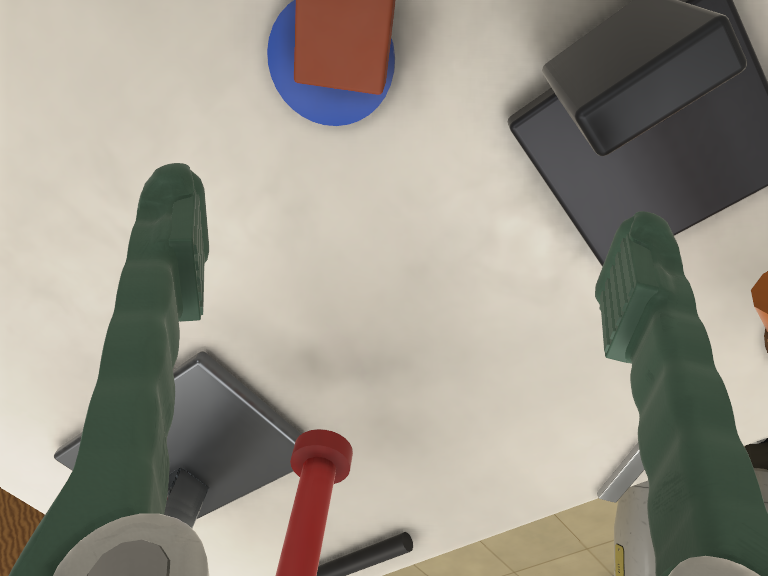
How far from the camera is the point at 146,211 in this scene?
0.484ft

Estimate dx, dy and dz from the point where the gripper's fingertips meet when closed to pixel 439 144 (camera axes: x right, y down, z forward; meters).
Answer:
(0.020, -0.056, 0.106)

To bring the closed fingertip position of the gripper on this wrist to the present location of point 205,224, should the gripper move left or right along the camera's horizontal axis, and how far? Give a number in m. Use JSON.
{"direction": "left", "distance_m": 0.062}

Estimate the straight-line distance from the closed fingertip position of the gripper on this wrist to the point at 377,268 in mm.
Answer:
151

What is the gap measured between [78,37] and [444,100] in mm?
180

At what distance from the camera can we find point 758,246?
298 millimetres

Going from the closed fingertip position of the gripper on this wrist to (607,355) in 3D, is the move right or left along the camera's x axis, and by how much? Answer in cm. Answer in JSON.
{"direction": "right", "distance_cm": 5.4}

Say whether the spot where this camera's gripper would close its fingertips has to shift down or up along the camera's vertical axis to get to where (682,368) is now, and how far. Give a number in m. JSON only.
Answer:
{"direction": "down", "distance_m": 0.034}

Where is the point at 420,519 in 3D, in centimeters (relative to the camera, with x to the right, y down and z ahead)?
(3.0, 19.1, 45.6)

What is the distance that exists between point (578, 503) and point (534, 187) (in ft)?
0.89

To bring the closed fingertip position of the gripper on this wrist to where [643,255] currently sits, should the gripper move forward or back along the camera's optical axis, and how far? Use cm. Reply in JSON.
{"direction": "back", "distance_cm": 2.4}

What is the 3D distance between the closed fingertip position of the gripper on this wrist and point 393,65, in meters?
0.12

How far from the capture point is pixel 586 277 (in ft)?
1.04

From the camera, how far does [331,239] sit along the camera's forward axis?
31.8 centimetres

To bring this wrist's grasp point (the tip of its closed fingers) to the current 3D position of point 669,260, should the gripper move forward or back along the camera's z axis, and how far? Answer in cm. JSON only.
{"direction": "back", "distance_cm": 2.1}

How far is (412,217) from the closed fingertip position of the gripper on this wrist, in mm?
132

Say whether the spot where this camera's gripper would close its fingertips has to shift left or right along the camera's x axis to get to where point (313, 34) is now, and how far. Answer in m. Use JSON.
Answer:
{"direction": "left", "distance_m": 0.038}

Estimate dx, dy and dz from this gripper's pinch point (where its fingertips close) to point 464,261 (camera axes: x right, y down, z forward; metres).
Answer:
(0.038, 0.002, 0.143)

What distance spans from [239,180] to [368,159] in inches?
2.86

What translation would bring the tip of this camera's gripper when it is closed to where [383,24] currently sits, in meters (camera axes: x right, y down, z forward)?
(-0.008, -0.091, 0.052)
